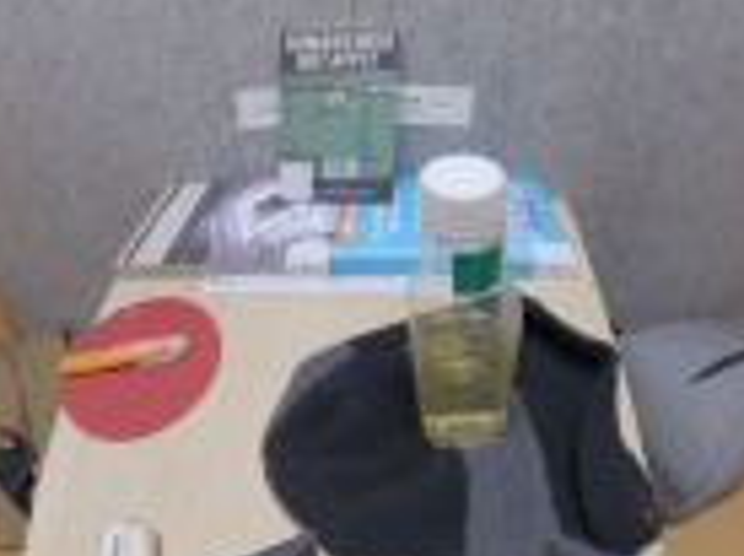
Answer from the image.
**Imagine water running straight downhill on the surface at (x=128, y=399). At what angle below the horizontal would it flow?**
1 deg

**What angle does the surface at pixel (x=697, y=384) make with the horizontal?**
9 deg

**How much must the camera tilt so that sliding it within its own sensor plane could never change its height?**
52 deg

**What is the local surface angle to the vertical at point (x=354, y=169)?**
16 deg

